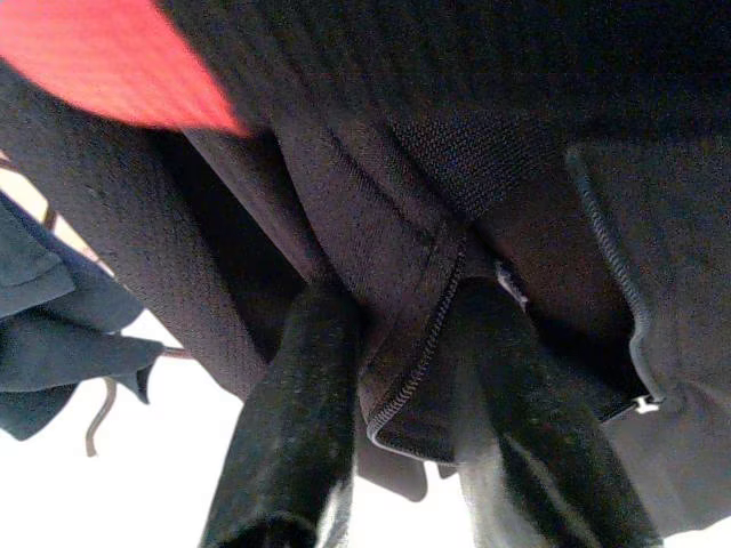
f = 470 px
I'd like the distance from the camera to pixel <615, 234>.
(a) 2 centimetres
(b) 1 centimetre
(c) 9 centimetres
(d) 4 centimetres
c
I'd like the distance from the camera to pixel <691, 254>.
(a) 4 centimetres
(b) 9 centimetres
b
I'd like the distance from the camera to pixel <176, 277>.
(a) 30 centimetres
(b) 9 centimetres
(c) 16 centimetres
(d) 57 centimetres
b
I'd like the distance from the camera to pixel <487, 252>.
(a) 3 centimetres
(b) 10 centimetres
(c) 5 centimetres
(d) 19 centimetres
b
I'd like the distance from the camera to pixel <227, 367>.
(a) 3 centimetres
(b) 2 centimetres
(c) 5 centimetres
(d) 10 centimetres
d
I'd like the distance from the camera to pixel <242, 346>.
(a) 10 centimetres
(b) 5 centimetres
a
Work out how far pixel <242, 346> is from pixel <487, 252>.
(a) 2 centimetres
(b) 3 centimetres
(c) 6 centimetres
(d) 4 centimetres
c
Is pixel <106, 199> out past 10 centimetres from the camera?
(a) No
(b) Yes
a
